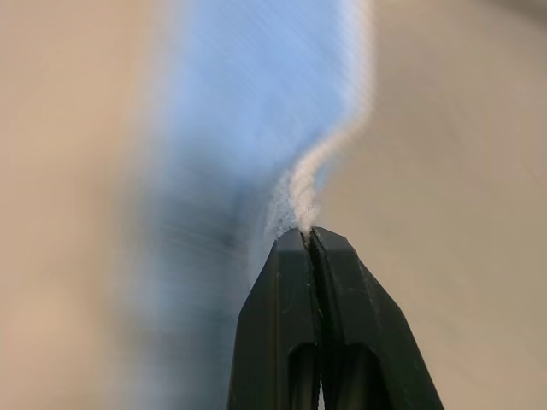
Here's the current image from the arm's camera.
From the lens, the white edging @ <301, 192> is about 10.5 centimetres away.
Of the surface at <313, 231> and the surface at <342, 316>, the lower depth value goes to the surface at <342, 316>.
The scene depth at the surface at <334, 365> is 6.2 centimetres.
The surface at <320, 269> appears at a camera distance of 7.4 centimetres.
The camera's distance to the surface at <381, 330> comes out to 6.1 centimetres.
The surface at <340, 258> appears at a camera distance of 7.5 centimetres.
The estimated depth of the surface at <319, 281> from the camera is 7.3 centimetres.
